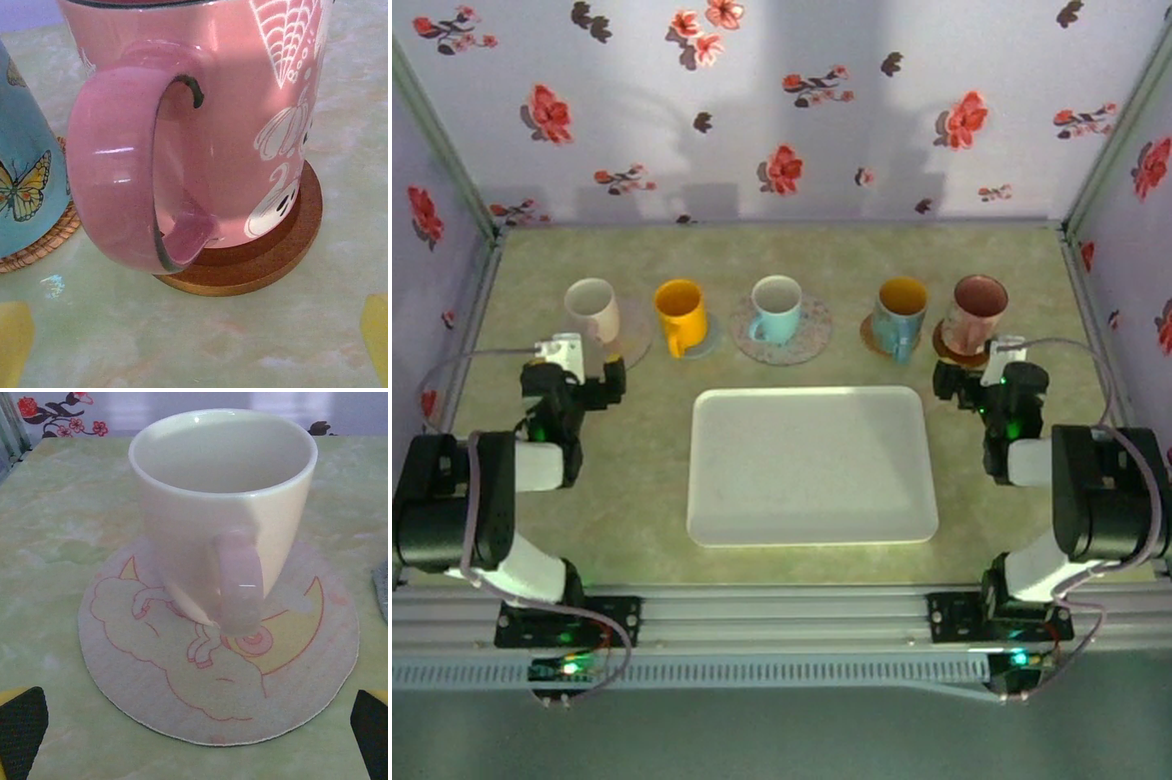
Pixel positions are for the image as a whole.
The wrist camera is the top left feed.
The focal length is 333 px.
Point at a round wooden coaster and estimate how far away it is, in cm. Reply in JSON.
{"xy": [272, 252], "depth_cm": 15.6}
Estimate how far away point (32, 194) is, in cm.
16.2
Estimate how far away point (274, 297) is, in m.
0.15
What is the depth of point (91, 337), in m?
0.15
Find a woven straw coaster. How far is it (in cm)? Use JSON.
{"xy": [33, 247], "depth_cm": 18.3}
